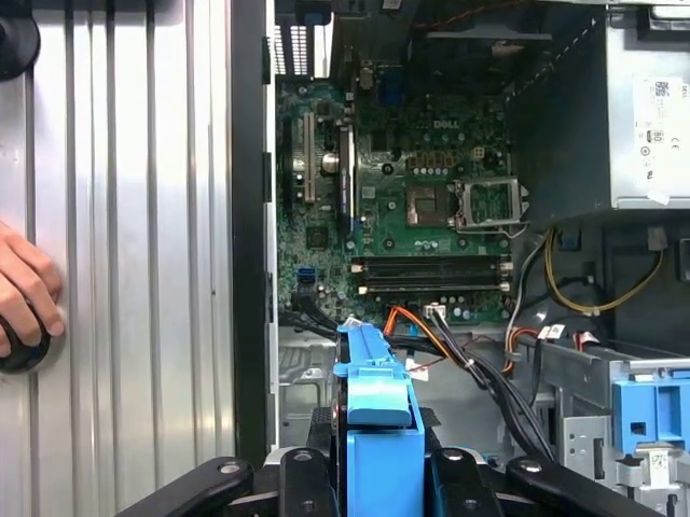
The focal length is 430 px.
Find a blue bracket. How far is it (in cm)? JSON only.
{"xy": [384, 417], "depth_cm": 12.0}
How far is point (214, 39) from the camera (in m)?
0.440
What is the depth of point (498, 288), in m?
0.415
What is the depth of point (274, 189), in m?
0.270
